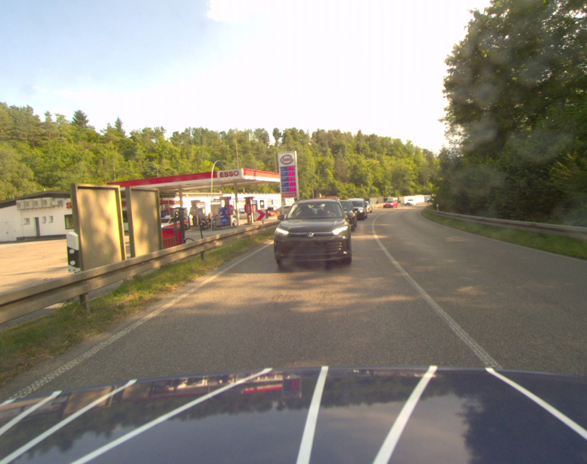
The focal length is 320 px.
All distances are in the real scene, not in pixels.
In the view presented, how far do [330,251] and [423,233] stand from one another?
987 centimetres

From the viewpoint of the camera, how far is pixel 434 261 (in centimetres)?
838

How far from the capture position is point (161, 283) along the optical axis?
7.25 metres

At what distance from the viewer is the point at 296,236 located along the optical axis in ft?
23.5

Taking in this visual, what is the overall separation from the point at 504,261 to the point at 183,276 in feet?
26.4

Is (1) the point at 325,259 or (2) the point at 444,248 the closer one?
(1) the point at 325,259

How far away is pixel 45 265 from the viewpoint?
53.2 ft

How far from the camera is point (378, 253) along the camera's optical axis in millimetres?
9887

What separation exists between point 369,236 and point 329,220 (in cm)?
594

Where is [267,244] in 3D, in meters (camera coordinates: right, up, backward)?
(-0.93, -0.47, -13.07)

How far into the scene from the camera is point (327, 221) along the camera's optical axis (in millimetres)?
9215

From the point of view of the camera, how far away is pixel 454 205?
69.6 feet

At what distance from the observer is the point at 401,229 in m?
17.8

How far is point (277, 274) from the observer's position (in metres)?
7.76

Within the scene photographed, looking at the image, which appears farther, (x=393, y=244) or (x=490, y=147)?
(x=490, y=147)

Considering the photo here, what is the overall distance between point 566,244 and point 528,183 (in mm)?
5982

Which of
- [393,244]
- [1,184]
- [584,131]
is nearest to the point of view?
[393,244]

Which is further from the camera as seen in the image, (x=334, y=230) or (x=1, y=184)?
(x=1, y=184)

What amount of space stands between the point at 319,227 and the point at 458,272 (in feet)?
10.8

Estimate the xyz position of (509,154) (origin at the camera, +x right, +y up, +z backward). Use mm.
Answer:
(10764, 3789, -14569)

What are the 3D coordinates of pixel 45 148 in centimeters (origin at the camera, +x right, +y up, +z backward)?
(-5861, 2026, -8209)

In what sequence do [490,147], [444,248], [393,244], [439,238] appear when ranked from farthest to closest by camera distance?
1. [490,147]
2. [439,238]
3. [393,244]
4. [444,248]

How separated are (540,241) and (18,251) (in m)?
30.9
